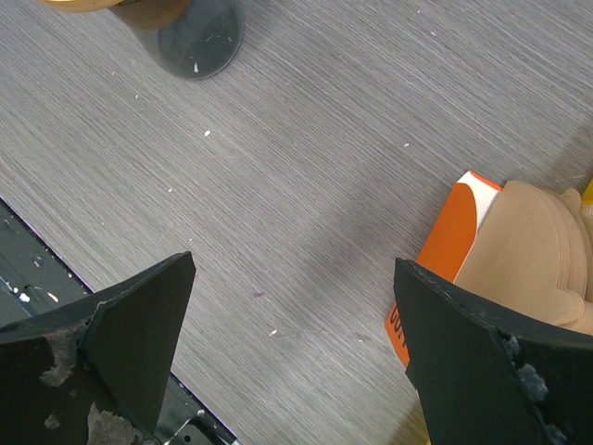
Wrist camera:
Robot self-check: advance 7 centimeters in gripper direction; still short of the orange box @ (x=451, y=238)? Answer yes or no. No.
